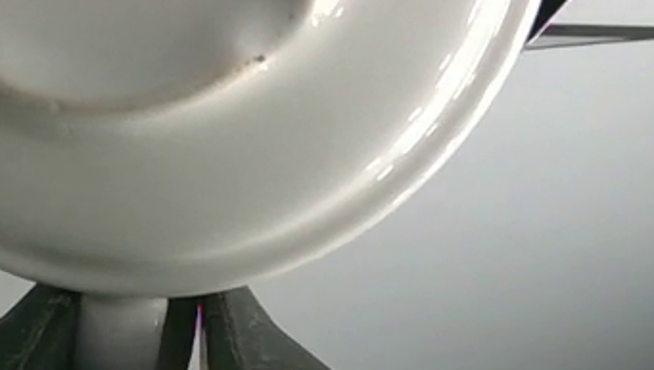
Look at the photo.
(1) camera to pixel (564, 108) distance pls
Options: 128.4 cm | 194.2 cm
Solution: 128.4 cm
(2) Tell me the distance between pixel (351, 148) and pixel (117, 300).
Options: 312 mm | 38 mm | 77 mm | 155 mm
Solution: 38 mm
